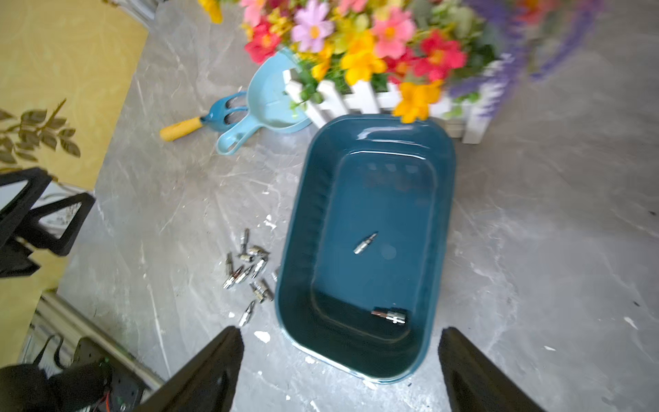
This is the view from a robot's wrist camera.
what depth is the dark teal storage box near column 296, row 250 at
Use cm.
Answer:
approximately 29.0 centimetres
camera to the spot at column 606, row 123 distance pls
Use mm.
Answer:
approximately 240 millimetres
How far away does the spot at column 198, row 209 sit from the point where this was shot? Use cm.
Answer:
approximately 42.1 centimetres
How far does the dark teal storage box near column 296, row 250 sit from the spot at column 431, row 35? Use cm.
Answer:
approximately 23.6 centimetres
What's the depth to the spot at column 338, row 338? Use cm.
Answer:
approximately 27.3 centimetres
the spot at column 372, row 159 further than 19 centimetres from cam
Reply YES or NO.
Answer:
YES
